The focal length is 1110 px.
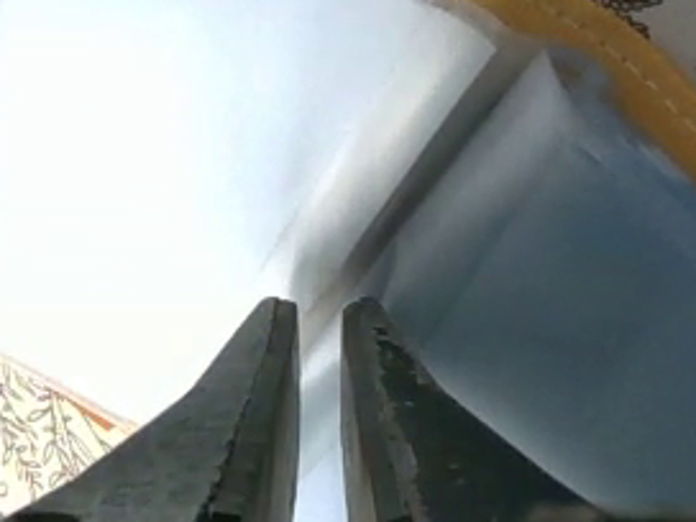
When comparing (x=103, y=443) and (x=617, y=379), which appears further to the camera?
(x=103, y=443)

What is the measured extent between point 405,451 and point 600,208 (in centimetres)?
4.3

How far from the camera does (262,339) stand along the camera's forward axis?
124mm

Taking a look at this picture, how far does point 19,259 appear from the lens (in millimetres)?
159

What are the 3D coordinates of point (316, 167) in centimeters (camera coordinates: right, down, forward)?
(-0.4, -1.2, 13.8)

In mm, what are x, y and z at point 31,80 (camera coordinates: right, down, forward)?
(-41, -23, 141)

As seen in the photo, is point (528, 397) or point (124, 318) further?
point (124, 318)

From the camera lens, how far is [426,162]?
0.441 feet

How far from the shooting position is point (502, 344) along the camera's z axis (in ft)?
0.444

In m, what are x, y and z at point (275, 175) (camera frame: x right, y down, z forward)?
(-0.009, -0.011, 0.140)

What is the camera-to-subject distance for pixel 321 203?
0.141m

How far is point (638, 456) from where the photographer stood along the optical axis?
131mm

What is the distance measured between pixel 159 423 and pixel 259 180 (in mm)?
49

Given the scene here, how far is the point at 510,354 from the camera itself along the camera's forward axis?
13.5 cm

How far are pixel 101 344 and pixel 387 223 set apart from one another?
5.2cm

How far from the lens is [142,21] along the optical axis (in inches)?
5.22

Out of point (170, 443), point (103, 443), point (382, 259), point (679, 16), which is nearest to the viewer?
point (170, 443)

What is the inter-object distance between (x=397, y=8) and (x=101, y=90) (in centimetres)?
4.1

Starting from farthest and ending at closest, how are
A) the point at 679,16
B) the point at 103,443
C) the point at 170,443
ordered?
the point at 103,443 > the point at 679,16 > the point at 170,443

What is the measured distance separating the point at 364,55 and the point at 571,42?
24 millimetres

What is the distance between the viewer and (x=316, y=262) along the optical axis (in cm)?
14.7

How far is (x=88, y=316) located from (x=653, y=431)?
0.082m

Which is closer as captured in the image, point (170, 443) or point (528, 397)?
point (170, 443)
